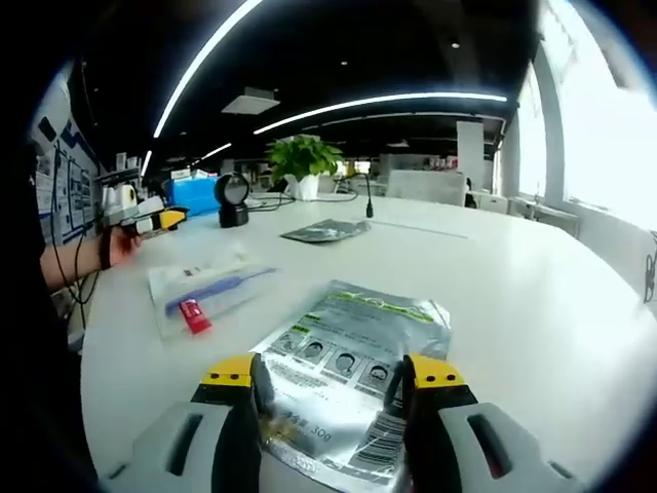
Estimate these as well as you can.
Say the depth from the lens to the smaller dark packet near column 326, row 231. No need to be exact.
40 centimeters.
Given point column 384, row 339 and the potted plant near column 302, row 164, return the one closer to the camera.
Point column 384, row 339.
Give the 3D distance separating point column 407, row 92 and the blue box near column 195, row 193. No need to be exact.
412 centimeters.
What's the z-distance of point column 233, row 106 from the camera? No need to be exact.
312 centimeters.
